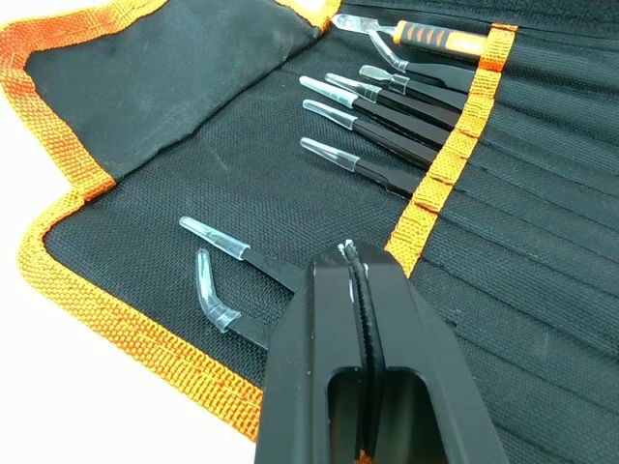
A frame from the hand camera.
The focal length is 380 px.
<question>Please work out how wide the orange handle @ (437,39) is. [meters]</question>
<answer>0.011m</answer>
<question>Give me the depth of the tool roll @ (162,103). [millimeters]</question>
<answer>145mm</answer>
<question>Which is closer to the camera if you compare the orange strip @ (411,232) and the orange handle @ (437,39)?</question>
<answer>the orange strip</answer>
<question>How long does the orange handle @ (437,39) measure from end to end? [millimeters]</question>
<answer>37mm</answer>
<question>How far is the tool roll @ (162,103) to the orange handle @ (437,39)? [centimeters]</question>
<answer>11.7cm</answer>
